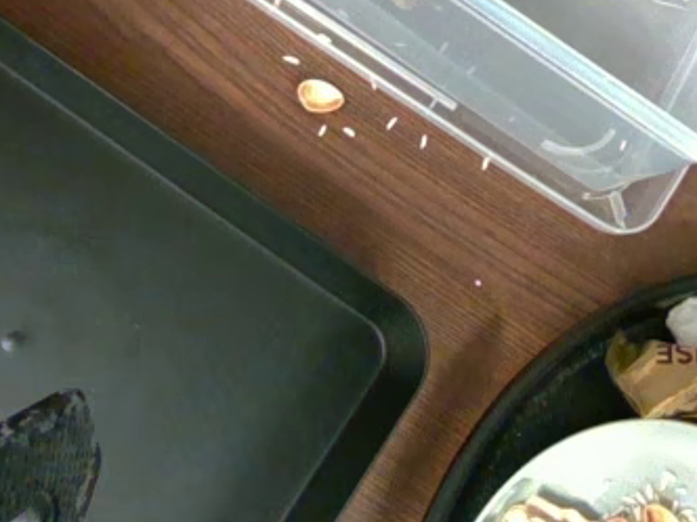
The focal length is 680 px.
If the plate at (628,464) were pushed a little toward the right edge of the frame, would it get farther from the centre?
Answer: Yes.
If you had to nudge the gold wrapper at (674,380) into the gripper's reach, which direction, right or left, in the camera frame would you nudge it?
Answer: Left.
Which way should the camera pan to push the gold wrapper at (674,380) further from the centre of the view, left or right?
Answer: Left.
